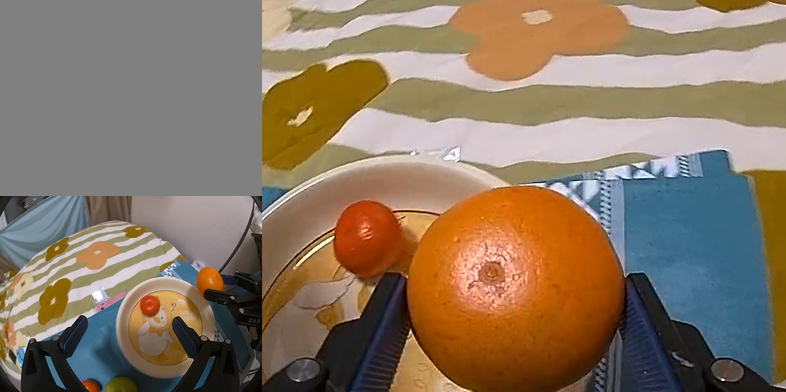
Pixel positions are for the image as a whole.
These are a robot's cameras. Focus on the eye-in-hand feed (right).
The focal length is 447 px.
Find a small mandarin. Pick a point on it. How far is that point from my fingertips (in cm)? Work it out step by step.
Where the fingertips would meet: pixel (515, 295), depth ≈ 12.9 cm
Small mandarin: pixel (367, 238), depth ≈ 20.7 cm
Ahead = object depth − fingertip depth = 20.7 − 12.9 = 7.8 cm
Right of the fingertips ≈ -7.2 cm
Down from the fingertips ≈ -0.5 cm
Distance = √(ahead² + right² + down²) = √(7.8² + (-7.2)² + (-0.5)²) = 10.6 cm
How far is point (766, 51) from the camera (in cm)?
53.0
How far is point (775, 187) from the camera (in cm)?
41.8
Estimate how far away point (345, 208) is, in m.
0.242
